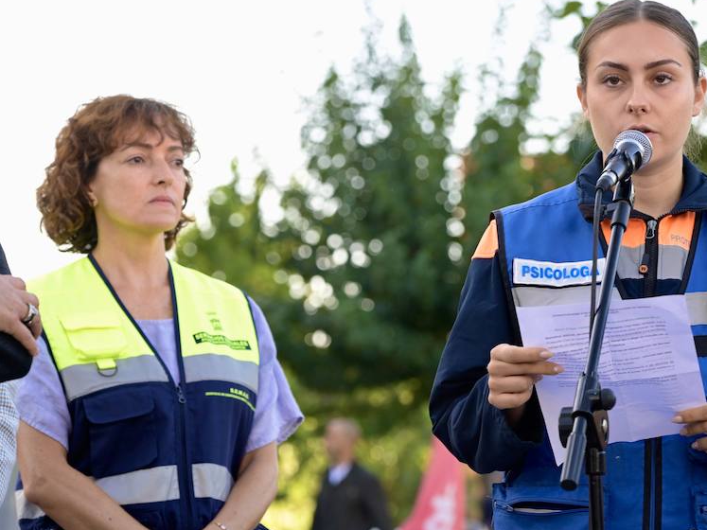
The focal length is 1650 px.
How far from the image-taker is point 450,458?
39.5ft

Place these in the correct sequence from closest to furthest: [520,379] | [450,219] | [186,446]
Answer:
[520,379], [186,446], [450,219]

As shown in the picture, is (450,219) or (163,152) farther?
(450,219)

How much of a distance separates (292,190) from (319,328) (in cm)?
189

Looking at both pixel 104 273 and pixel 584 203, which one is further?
pixel 104 273

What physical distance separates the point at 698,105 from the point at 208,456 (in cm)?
144

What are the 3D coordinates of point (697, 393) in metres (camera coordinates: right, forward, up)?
(0.64, 3.07, -0.24)

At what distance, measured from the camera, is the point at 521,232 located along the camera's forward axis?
3431 mm

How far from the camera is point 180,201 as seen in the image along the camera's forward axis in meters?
4.39

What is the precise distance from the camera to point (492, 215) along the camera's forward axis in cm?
353

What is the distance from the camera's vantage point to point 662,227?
3.39 meters

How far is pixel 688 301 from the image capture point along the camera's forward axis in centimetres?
326

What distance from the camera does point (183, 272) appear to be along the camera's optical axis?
440cm

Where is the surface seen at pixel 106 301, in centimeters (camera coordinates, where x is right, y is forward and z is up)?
(-62, 415, -9)

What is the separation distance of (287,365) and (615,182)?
16356mm

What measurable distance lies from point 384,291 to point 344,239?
1.09 meters

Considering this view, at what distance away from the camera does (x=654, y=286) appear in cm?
332

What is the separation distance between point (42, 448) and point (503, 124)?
16.4 m

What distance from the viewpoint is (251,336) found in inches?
170

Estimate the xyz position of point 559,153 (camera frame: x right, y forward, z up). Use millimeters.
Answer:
(2049, 16336, 1104)

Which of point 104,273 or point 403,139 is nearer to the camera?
point 104,273

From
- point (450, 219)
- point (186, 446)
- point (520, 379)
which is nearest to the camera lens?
point (520, 379)

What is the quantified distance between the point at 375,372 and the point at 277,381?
48.3 ft
